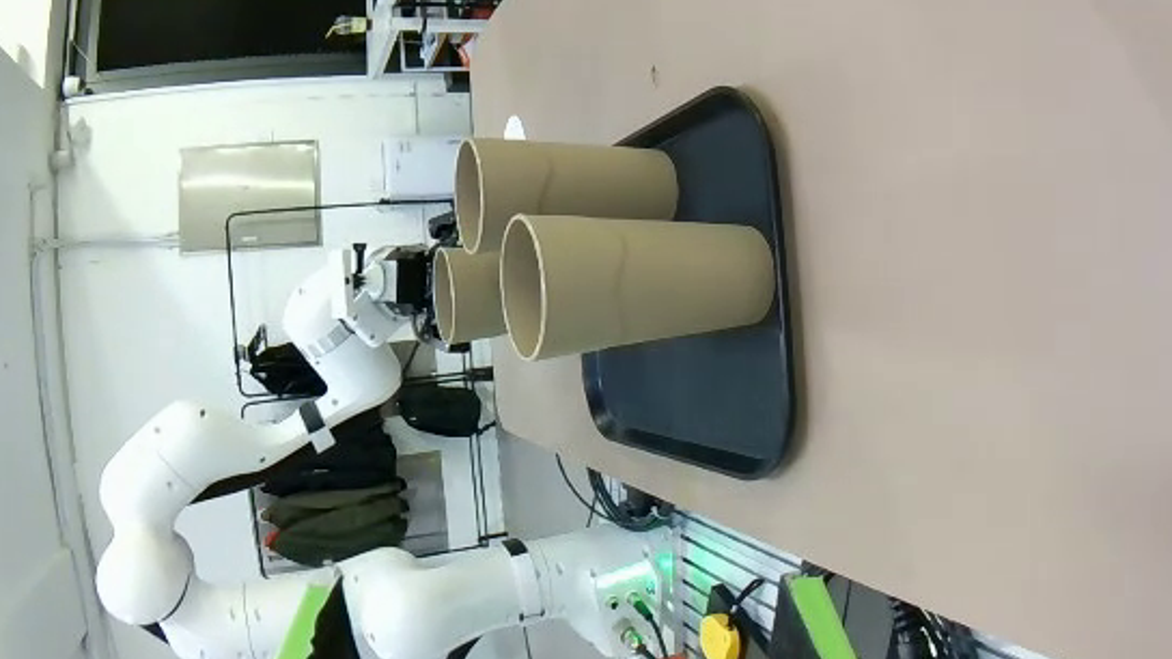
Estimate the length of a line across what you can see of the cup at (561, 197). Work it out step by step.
Actual size ~ 17.2 cm
Edges: (455, 197), (677, 197)
Size in pixels = 677 - 455 = 222 px
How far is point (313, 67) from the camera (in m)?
3.997
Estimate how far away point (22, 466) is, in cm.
297.4
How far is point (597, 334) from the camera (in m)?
0.444
